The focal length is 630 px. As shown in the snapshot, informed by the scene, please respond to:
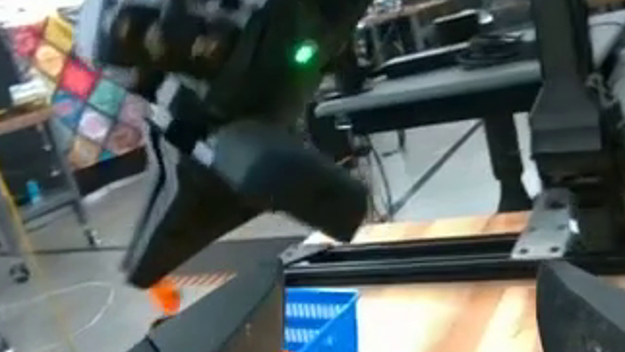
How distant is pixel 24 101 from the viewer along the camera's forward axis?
4.541 meters

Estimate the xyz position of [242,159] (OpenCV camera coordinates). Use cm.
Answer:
(-2.5, -0.6, 23.6)

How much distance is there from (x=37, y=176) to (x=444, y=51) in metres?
4.232

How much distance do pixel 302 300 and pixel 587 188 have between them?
0.283 m

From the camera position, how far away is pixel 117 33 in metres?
0.253

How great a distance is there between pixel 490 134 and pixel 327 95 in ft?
5.956

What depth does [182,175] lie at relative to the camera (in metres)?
0.292

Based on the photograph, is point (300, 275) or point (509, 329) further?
point (300, 275)

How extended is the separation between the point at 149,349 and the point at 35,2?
552.5 centimetres

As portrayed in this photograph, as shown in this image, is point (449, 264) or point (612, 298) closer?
point (612, 298)

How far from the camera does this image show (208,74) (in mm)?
279

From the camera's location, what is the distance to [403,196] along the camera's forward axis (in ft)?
11.402

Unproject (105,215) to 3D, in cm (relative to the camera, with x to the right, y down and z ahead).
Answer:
(-165.9, 32.0, 518.0)

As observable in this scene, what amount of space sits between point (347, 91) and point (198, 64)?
834 millimetres

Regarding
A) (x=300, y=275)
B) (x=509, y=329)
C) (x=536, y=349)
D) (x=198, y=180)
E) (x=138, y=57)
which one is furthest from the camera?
(x=300, y=275)

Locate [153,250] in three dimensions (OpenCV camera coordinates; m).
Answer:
(-0.075, 0.036, 0.307)

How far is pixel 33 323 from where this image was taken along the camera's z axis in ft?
10.904

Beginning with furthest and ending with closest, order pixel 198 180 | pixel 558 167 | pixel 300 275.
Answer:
pixel 300 275 > pixel 558 167 > pixel 198 180

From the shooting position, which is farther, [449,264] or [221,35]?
[449,264]

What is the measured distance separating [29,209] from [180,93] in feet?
16.049

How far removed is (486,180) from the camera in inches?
131.72

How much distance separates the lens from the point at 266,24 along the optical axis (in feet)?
0.926

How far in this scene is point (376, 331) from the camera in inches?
22.91
